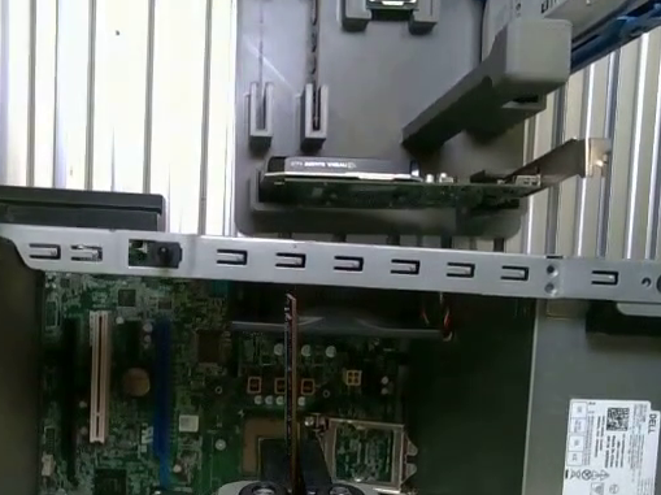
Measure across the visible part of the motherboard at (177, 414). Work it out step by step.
Real span: about 24.9 cm
Endpoints: (41, 409), (400, 423)
Apparent span = sqrt((400 - 41)^2 + (423 - 409)^2) = 359 px
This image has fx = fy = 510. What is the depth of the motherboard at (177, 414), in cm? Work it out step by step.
Distance from the camera = focal length * real span / apparent span = 510 * 24.9 / 359 = 35.4 cm
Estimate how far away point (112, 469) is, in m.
0.35
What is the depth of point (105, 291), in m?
0.35
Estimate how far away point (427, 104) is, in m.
0.35
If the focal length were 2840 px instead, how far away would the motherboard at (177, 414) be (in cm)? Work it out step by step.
Distance from the camera = focal length * real span / apparent span = 2840 * 24.9 / 359 = 197.0 cm
